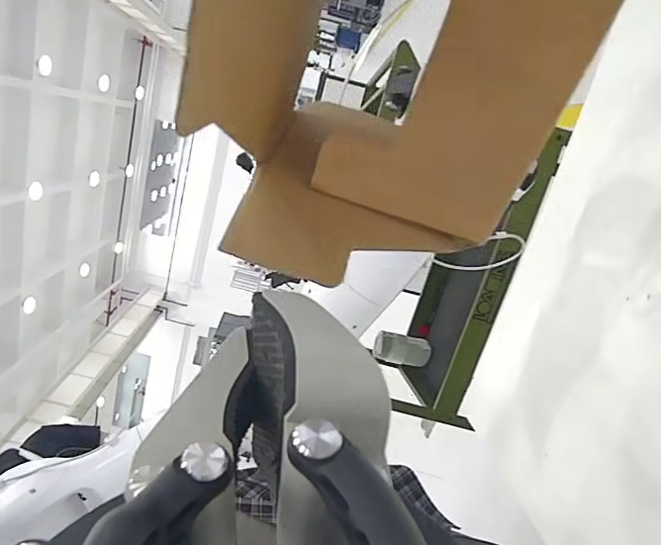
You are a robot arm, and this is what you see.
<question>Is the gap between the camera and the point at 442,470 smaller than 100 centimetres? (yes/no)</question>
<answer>No</answer>
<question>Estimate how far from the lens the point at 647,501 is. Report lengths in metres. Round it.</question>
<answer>Around 0.37 metres</answer>
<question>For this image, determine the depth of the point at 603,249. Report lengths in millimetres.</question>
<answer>Around 507 millimetres</answer>
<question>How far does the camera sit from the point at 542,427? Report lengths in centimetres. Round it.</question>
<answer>Around 53 centimetres</answer>
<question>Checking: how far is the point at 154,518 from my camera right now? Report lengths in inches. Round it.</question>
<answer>Around 3 inches</answer>
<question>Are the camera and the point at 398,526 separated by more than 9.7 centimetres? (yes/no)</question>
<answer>No</answer>
